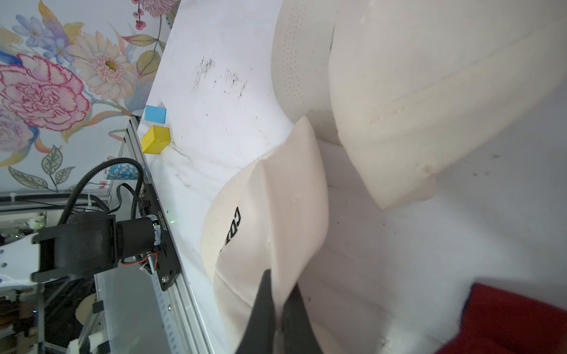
Would you say the point at (466, 342) lies more than 20 cm from where the camera is? (Y/N) N
I need to know which of the point at (71, 244) and the point at (157, 133) is farther from the camera. Answer in a sentence. The point at (157, 133) sits farther back.
Tell me how far into the scene the point at (168, 250) sits, measured from the camera. (in cm) Answer in a sentence. The camera is 35.4 cm from the point at (168, 250).
Compared with the point at (191, 268), is the point at (296, 81) closer to the camera? (Y/N) Y
What depth would a depth sensor at the camera report for the point at (225, 152)? (in cm) Tell me briefly. Roughly 28.0 cm.
